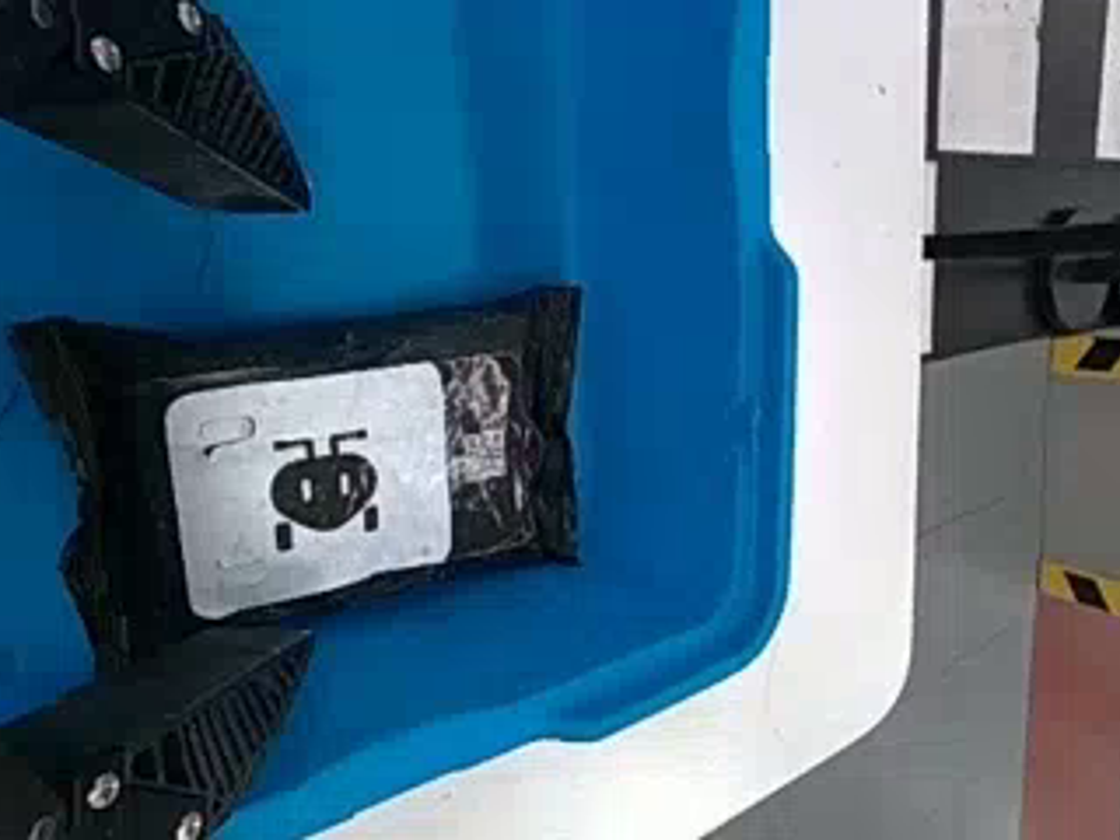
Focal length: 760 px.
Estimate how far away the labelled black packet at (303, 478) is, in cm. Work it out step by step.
Real size ~ 12.5 cm
Endpoints: (81, 493), (570, 462)
Size in the image = sqrt((570 - 81)**2 + (493 - 462)**2) = 490 px
Distance from the camera = focal length * real size / size in the image = 760 * 12.5 / 490 = 19.4 cm
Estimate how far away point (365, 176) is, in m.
0.21
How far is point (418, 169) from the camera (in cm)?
22.1
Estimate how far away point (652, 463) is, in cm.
23.6
